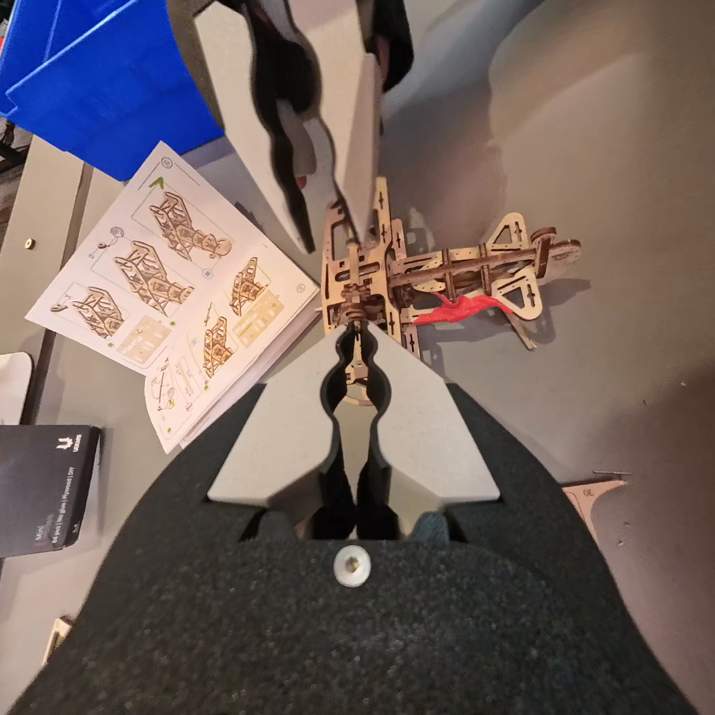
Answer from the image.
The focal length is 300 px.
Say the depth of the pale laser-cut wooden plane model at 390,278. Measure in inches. ~6 inches
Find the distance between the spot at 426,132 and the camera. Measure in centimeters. ~22 centimeters
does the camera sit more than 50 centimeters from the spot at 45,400 no
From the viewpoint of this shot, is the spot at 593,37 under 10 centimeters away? no
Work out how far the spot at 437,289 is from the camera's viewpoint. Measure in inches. ~6 inches
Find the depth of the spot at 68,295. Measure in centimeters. ~22 centimeters
